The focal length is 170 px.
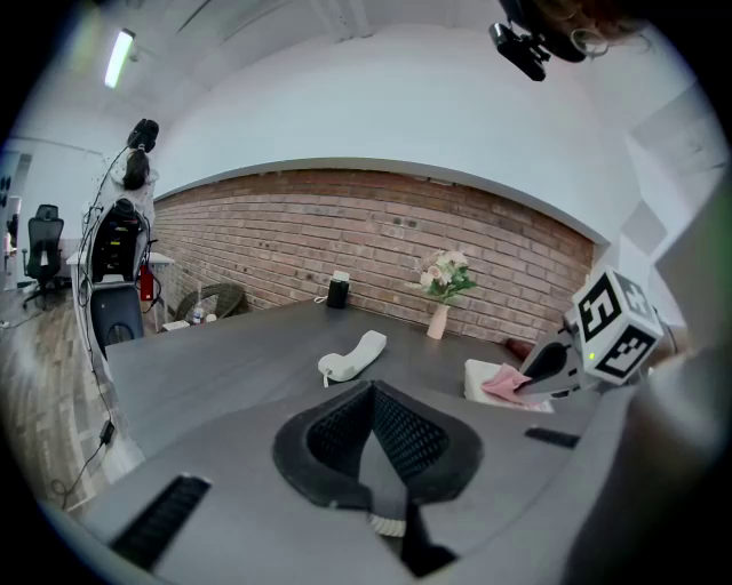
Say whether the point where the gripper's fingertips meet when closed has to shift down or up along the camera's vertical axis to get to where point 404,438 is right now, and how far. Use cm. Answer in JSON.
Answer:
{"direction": "down", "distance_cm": 1.9}

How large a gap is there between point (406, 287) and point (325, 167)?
0.741m

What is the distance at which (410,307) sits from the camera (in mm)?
785

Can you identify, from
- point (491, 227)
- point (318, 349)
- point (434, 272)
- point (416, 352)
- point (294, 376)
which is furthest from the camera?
point (491, 227)

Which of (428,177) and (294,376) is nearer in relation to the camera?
(294,376)

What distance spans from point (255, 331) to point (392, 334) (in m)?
0.411

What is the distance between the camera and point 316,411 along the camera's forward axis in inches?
2.63

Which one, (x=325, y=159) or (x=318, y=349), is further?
(x=325, y=159)

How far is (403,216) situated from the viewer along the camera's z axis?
75.9 cm

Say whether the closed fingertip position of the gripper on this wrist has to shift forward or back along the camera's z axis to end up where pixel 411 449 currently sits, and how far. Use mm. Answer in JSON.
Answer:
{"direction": "back", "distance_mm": 46}

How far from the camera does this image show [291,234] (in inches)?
35.43

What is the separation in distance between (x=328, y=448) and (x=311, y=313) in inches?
22.10

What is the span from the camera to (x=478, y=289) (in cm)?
70.8

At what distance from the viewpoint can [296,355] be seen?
1.037 feet

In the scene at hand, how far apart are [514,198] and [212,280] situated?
6.506ft

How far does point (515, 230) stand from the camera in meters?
0.642

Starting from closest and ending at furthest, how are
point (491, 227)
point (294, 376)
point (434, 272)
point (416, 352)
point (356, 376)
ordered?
point (294, 376) → point (356, 376) → point (416, 352) → point (434, 272) → point (491, 227)

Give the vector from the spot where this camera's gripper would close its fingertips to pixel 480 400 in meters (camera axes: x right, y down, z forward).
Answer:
(0.161, 0.108, 0.097)

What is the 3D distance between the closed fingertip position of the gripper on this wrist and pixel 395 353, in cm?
34.3

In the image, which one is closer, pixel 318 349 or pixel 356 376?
pixel 356 376

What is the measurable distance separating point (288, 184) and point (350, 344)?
1.006 metres

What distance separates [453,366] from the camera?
16.18 inches

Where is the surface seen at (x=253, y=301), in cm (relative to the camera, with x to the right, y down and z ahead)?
(-73.7, 5.2, 99.3)

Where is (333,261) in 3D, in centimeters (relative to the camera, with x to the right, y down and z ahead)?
(-17.4, -16.2, 85.2)

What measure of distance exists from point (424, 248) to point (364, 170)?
1.671 ft

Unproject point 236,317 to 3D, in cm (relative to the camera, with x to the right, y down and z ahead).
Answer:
(-35.0, 6.4, 39.2)

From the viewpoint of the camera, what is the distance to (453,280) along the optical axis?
0.544 m
